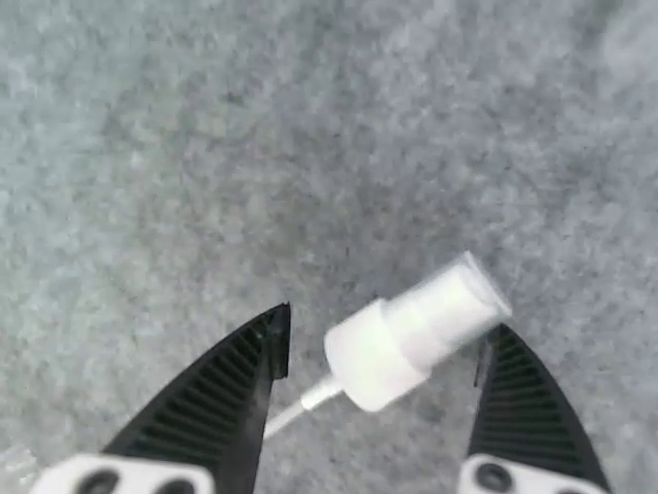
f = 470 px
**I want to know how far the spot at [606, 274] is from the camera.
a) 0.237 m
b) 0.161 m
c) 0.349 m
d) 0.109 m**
d)

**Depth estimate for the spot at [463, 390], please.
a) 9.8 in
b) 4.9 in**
b)

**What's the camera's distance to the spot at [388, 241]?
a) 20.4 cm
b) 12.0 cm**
b)

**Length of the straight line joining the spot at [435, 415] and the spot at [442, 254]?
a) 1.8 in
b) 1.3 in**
a)

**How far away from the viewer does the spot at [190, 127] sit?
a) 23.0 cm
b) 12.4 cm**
b)

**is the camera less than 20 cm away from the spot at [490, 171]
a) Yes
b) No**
a)

